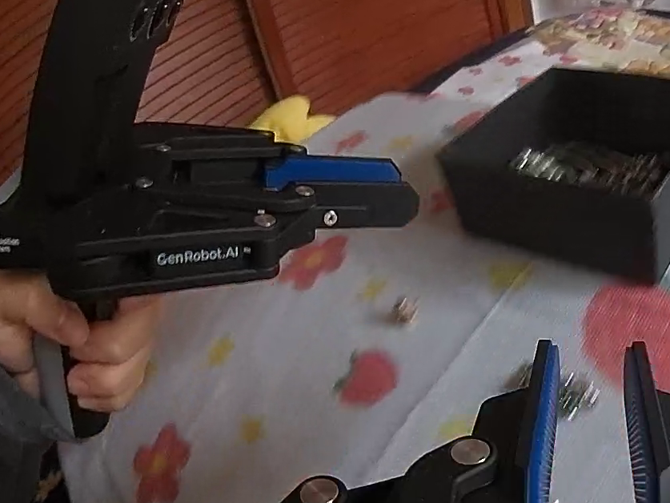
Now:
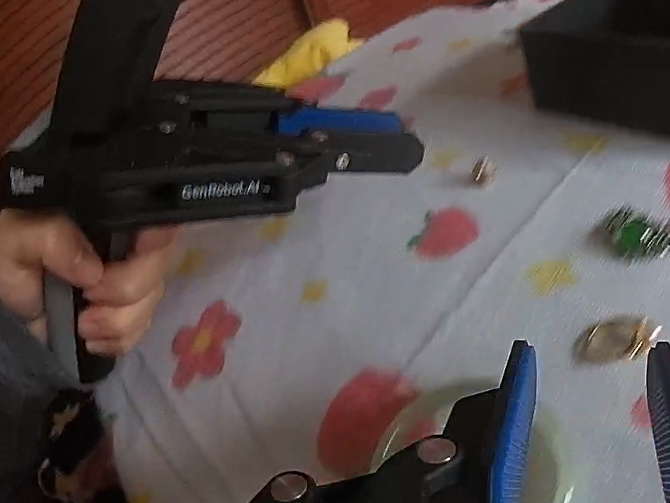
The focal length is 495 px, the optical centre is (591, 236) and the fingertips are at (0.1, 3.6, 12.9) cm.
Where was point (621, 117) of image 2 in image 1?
[545, 247]
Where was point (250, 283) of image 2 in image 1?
[198, 410]
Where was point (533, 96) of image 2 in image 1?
[459, 219]
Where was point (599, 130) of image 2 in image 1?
[524, 259]
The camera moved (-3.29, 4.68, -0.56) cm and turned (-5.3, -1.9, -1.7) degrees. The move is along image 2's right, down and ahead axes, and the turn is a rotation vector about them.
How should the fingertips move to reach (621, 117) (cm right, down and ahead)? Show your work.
Same point in image 1: (545, 247)
Lens distortion: small
Without the rotation = (545, 247) rotated by (5.3, 1.9, 1.7) degrees = (562, 200)
Disparity in y = 200 − 117 = 83 px
Pixels from centre = 200 − 236 = -36 px
Depth = (focal length × move down − pixels from centre × move ahead) ÷ disparity = (495 × 4.68 − (-36) × (-0.56)) ÷ 83 = (2316.6 − 20.16) ÷ 83 = 2296.44 ÷ 83 = 27.7 cm
Right of the camera = (x − centre x) × depth ÷ focal length = (621 − 591) × 27.7 ÷ 495 = 1.7 cm
Down from the camera = (y − centre y) × depth ÷ focal length = (117 − 236) × 27.7 ÷ 495 = -6.7 cm
From the fingertips = (right, down, depth) − fingertips = (1.7, -6.7, 27.7) − (0.1, 3.6, 12.9) = (1.6, -10.3, 14.8) cm
Between the fingers? no
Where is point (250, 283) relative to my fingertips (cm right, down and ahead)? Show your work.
Same point in image 1: (198, 410)
Lens distortion: too large to triangulate
Estimated depth ≈ 21.9 cm
Right of the camera ≈ -18.4 cm
Down from the camera ≈ 2.6 cm
From the fingertips = (right, down, depth) − fingertips = (-18.4, 2.6, 21.9) − (0.1, 3.6, 12.9) = (-18.5, -1.0, 9.0) cm
Between the fingers? no
